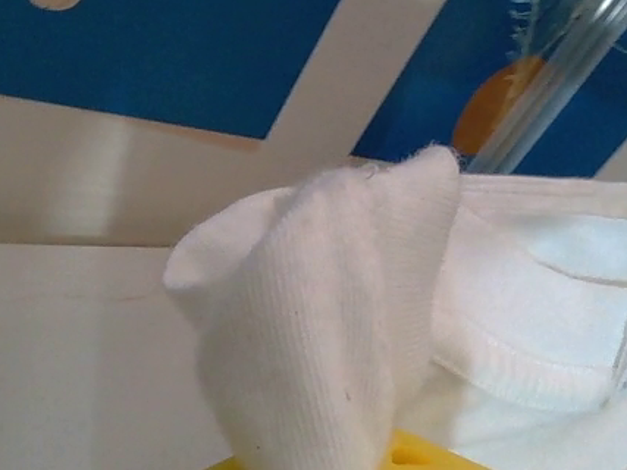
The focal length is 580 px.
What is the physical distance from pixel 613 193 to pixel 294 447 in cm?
10.8

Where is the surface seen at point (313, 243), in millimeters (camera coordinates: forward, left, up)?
(68, 0, -1)

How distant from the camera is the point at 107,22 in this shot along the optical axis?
1.372 ft

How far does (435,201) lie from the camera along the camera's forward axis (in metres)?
0.087

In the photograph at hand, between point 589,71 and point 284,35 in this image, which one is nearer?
point 284,35

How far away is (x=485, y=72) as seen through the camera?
0.693m

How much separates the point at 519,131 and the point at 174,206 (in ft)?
1.619

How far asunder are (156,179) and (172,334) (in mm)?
144

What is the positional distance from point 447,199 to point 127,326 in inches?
17.03

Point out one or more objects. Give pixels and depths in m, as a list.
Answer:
- cloth [323, 337]: 0.065 m

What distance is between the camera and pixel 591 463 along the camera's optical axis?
149 millimetres

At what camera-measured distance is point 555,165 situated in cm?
78.1

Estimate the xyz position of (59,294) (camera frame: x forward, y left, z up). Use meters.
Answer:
(0.469, 0.203, -0.048)

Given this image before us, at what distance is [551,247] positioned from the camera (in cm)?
12.5

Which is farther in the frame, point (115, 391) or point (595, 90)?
point (595, 90)

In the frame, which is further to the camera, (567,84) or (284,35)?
(567,84)

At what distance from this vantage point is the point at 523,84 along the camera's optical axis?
75.7 cm

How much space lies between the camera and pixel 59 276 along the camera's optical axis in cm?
48.2
